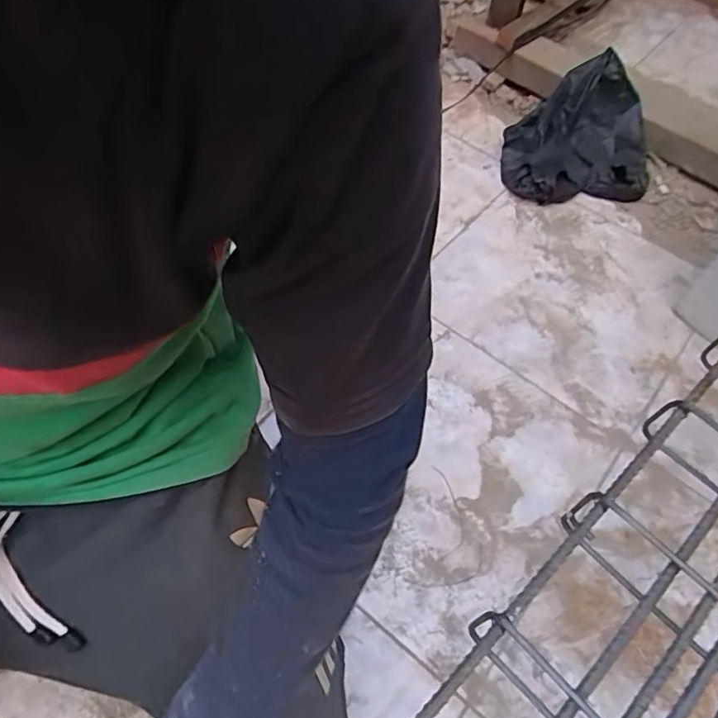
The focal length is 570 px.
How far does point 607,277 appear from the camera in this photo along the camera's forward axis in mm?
964

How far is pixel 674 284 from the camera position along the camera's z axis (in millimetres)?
967

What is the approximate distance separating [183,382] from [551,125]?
3.163 feet

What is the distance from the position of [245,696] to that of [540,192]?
37.63 inches

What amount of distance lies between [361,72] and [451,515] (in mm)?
641

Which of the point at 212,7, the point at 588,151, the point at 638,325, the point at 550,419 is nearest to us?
the point at 212,7

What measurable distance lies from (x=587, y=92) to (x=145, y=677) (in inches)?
46.23

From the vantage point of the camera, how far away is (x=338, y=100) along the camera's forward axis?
0.17 meters

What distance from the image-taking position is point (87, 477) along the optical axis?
428 millimetres

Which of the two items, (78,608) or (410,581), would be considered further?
(410,581)

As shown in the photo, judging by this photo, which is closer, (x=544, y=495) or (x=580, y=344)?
(x=544, y=495)

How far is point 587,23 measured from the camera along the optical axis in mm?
1468

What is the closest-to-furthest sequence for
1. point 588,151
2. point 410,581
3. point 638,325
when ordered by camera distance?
point 410,581 → point 638,325 → point 588,151

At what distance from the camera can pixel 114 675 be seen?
42.7cm

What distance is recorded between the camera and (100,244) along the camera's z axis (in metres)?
0.20

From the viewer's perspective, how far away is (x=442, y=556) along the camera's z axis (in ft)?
2.29

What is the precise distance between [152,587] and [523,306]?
0.69 m

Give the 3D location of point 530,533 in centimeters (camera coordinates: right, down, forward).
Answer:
(21.6, 21.9, 71.6)

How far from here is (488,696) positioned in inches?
24.00

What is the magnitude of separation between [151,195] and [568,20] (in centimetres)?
153.9

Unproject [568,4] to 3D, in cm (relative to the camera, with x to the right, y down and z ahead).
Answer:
(49.5, -83.7, 134.7)

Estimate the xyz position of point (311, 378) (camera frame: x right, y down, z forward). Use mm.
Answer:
(-22, 9, 264)
